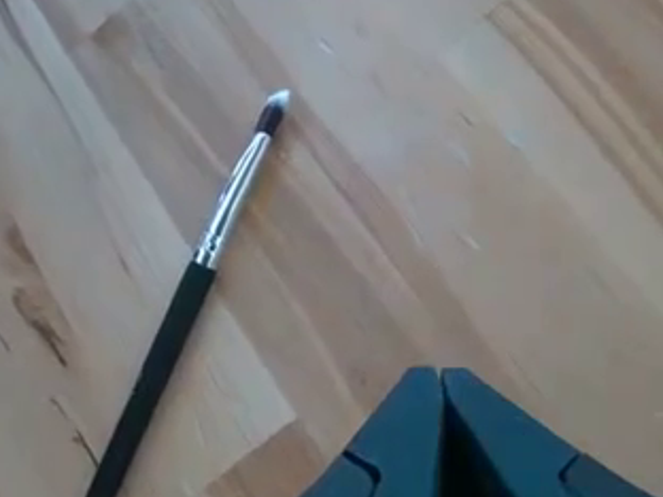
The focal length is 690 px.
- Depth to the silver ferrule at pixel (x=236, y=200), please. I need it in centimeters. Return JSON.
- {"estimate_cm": 19.5}
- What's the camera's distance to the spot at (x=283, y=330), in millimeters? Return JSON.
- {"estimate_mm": 184}
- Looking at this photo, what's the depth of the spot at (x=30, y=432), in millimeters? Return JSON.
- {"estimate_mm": 203}
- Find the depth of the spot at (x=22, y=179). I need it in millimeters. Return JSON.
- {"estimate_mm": 227}
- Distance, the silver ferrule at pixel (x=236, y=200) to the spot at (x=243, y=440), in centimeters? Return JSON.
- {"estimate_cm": 6.5}
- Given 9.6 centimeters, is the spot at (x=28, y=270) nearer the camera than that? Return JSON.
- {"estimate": false}
